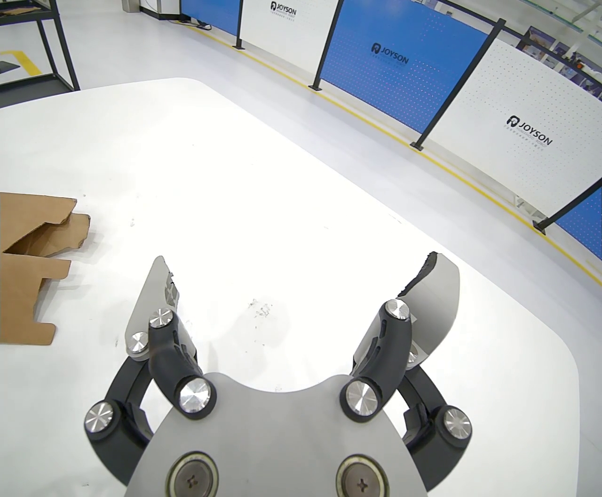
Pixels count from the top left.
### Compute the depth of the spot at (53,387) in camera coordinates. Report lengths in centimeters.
It's roughly 17.6 centimetres from the lens.

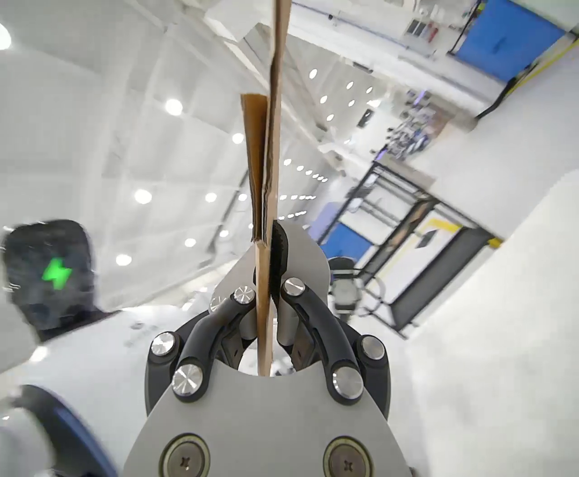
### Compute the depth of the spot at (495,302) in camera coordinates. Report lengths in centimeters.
It's roughly 42.1 centimetres from the lens.

